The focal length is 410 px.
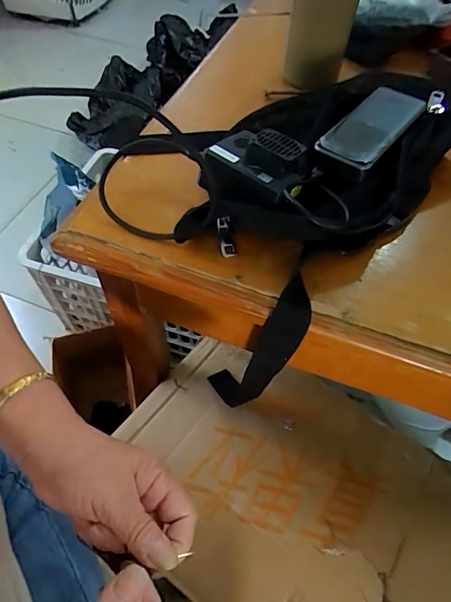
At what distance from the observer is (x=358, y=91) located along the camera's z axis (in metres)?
0.415

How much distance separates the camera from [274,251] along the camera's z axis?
0.344 metres

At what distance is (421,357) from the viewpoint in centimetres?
30.6

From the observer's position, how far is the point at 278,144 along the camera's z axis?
34.1cm

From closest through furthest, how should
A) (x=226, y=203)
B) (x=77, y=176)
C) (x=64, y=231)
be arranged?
(x=226, y=203)
(x=64, y=231)
(x=77, y=176)

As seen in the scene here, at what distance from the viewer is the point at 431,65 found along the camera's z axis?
504mm

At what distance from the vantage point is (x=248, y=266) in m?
0.335

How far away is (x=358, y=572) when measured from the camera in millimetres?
447

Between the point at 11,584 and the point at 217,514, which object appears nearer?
the point at 11,584

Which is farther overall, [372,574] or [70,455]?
[372,574]

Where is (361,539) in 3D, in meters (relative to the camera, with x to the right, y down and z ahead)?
(0.152, 0.267, 0.463)

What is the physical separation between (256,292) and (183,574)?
351 millimetres

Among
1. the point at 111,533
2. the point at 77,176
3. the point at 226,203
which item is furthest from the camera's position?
the point at 77,176

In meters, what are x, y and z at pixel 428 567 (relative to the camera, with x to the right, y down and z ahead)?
(0.223, 0.292, 0.453)

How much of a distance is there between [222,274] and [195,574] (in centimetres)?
35.5

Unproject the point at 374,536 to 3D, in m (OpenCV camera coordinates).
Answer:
(0.168, 0.265, 0.466)

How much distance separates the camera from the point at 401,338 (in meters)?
0.309

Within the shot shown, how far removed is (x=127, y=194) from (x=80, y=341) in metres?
0.444

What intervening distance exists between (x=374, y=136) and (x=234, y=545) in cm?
45.2

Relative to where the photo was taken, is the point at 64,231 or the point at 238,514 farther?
the point at 238,514

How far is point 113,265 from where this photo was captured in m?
0.349

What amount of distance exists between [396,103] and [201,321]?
27.7 centimetres

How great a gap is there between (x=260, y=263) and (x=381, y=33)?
0.400 meters
